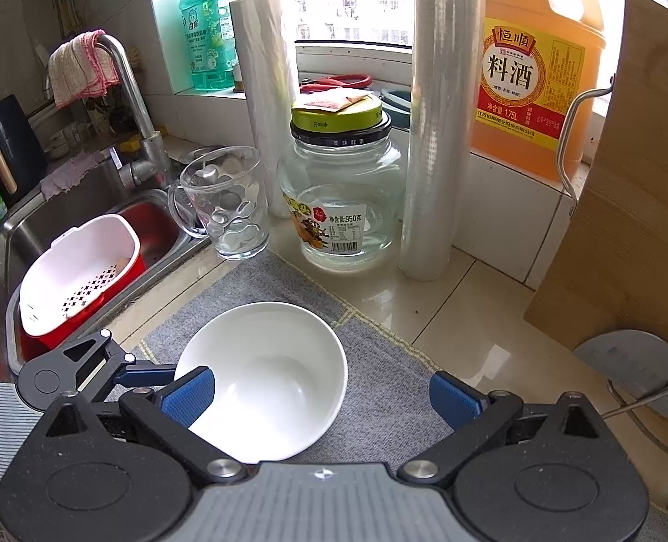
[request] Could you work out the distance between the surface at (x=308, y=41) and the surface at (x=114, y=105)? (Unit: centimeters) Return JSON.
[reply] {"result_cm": 56.0}
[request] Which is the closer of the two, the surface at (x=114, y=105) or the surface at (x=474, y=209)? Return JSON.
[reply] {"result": "surface at (x=474, y=209)"}
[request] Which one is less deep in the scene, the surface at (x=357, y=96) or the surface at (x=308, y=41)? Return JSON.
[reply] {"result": "surface at (x=357, y=96)"}
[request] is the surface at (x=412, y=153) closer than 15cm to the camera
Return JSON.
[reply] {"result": false}
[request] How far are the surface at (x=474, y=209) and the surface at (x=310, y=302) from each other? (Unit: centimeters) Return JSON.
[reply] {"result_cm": 17.7}
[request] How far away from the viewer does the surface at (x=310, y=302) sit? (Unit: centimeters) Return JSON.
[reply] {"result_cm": 29.2}
